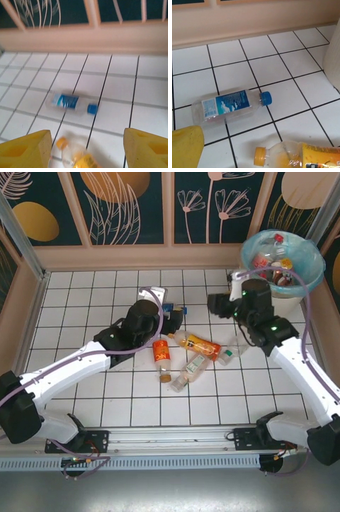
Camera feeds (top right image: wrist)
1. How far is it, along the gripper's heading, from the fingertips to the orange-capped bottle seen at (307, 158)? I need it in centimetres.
That'd be 11.2 centimetres.
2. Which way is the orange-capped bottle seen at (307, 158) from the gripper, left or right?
Right for the orange-capped bottle seen at (307, 158).
